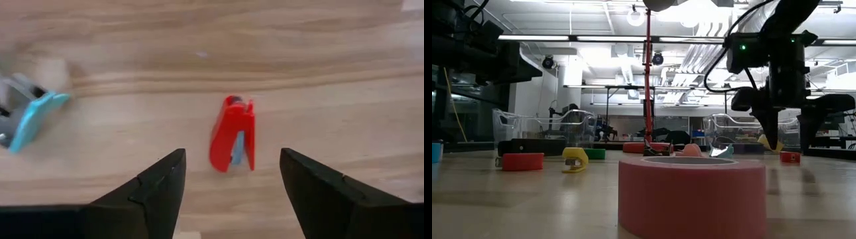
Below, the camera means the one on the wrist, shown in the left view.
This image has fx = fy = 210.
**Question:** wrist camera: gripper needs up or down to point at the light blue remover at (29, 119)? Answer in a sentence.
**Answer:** As shown by the wrist cam, the gripper reaches the light blue remover at (29, 119) in aim by moving up.

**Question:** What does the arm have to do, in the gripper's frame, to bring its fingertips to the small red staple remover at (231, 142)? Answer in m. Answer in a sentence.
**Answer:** Getting the fingertips onto the small red staple remover at (231, 142) requires moving 0.001 metres to the left, 0.000 metres up and 0.014 metres forward.

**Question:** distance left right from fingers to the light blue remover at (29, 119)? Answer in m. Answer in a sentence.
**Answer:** The side-to-side move that centers the gripper on the light blue remover at (29, 119) is 0.103 metres to the left.

